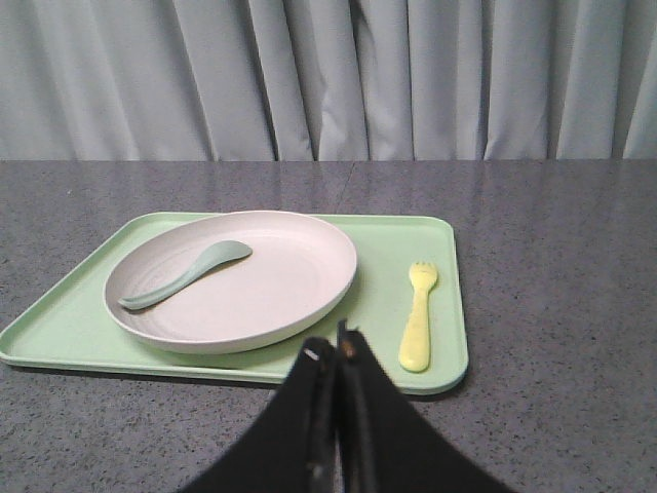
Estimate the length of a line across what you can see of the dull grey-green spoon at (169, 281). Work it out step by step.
True size ~ 13.6 cm
Endpoints: (123, 306), (243, 243)
Apparent size = sqrt((243 - 123)**2 + (306 - 243)**2) = 136 px
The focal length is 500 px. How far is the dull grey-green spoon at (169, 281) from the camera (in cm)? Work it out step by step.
Depth = focal length * true size / apparent size = 500 * 13.6 / 136 = 50.0 cm
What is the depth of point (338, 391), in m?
0.097
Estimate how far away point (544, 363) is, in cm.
37.0
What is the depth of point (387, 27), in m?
0.700
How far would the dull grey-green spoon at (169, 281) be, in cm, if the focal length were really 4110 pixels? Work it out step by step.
Depth = focal length * true size / apparent size = 4110 * 13.6 / 136 = 411.0 cm
